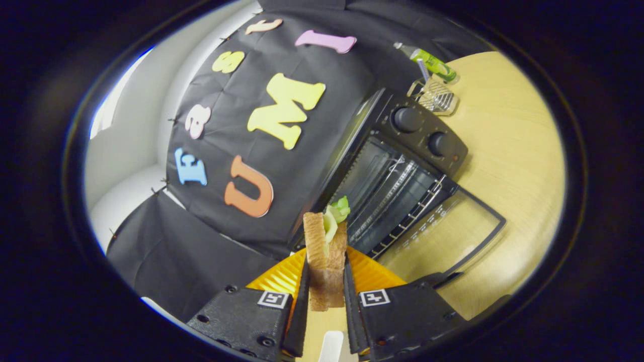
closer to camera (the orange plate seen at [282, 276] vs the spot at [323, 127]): the orange plate seen at [282, 276]
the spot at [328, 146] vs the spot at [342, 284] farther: the spot at [328, 146]
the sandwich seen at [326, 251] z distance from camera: 4.5 inches
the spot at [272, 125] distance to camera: 26.5 inches
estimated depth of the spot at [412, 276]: 7.4 inches
